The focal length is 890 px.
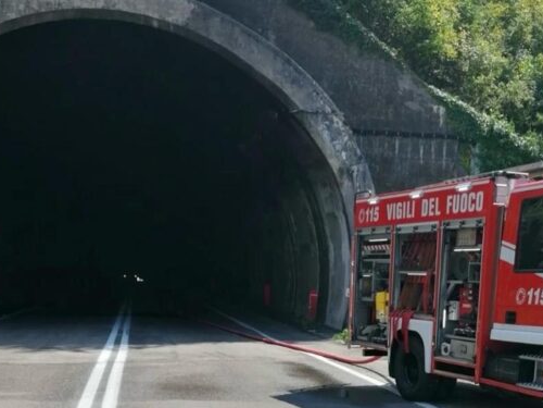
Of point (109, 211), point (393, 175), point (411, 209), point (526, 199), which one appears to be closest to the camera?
point (526, 199)

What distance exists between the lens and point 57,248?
53.8m

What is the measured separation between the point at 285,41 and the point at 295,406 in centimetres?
1439

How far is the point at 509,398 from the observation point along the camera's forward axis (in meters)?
12.2

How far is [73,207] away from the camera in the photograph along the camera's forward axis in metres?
49.1

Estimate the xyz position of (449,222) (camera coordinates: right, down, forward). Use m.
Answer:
(2.26, 0.24, 11.26)

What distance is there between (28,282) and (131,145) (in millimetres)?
18086

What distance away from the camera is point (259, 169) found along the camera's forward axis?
30.5 metres

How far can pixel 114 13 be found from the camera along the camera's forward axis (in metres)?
21.9

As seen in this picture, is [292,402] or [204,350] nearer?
[292,402]

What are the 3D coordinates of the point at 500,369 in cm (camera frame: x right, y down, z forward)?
(256, 185, 988)

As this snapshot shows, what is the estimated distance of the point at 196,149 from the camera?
33717 mm

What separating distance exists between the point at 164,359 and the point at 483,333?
7.86 metres

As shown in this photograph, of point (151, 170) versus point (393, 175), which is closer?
point (393, 175)

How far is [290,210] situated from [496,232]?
18.9m

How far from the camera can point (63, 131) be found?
3311 cm

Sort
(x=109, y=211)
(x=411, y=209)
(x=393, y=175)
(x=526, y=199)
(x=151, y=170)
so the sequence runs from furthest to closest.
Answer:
(x=109, y=211)
(x=151, y=170)
(x=393, y=175)
(x=411, y=209)
(x=526, y=199)

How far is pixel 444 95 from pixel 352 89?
8.44 feet

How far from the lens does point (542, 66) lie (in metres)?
28.5

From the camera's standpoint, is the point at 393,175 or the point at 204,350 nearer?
the point at 204,350

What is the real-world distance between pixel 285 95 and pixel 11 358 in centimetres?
977

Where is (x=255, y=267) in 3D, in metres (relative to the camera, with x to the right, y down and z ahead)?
(-0.67, 2.69, 38.23)

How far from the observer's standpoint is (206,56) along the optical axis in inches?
962
